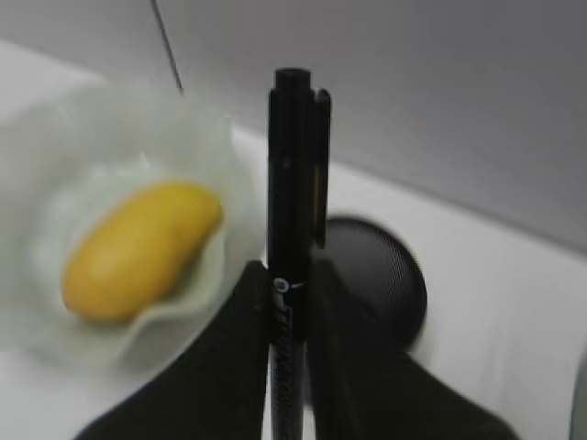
**Moving the yellow mango the least distance sideways to touch a side border, which border, left or right, would it touch?
(a) left (b) right**
(a)

**Compared with panning left, does panning the camera right carry more or less chance of the yellow mango blocking the middle of the view?
(a) more (b) less**
(b)

